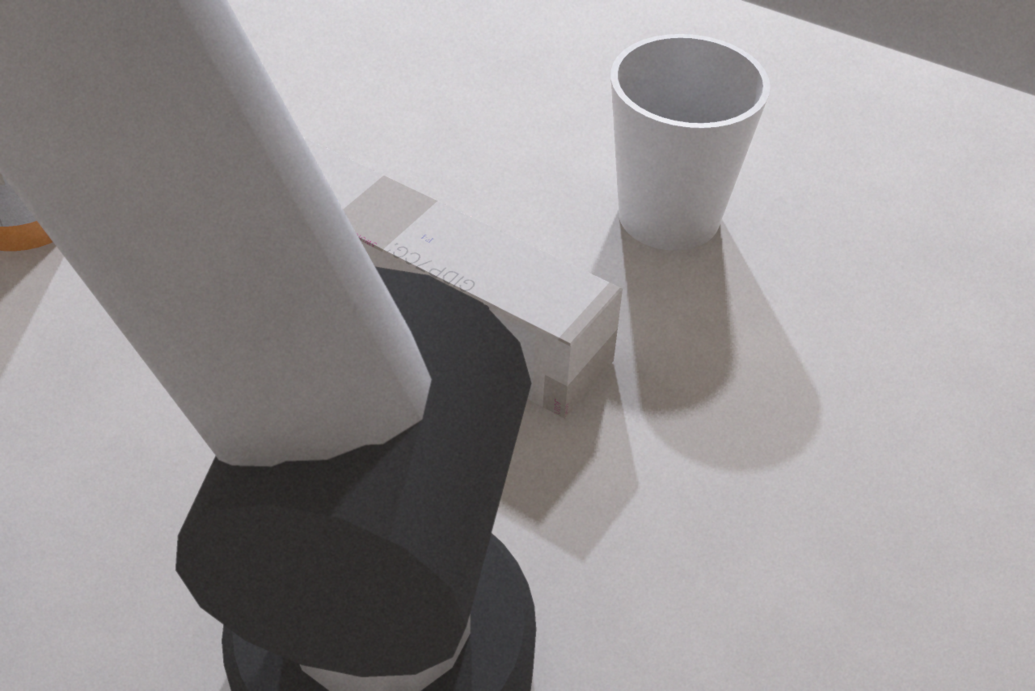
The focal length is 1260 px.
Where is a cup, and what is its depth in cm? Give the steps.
Pixel: (679, 157)
Edge pixels: (631, 235), (707, 36)
Size in pixels = √((707 − 631)² + (235 − 36)²) = 213 px
Real size ≈ 9.6 cm
Depth = focal length × real size ÷ size in pixels = 1260 × 9.6 ÷ 213 = 56.8 cm
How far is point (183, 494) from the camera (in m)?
0.484
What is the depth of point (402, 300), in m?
0.346
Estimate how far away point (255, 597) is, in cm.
33.2
